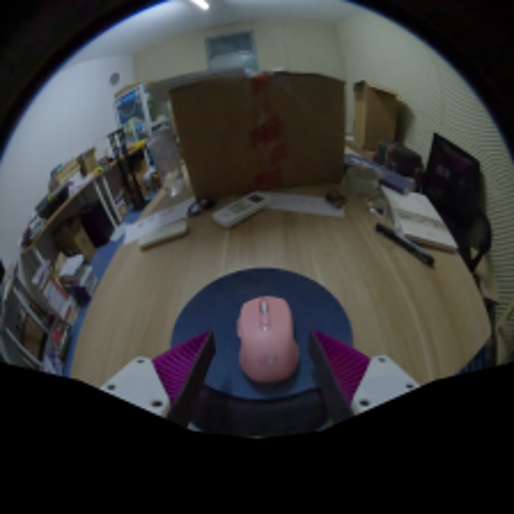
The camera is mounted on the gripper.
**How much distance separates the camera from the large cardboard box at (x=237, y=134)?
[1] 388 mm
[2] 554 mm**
[1]

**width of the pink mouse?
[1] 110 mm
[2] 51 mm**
[2]

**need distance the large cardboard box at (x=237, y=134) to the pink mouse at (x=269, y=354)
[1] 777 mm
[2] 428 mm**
[2]

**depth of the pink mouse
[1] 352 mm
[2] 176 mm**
[2]

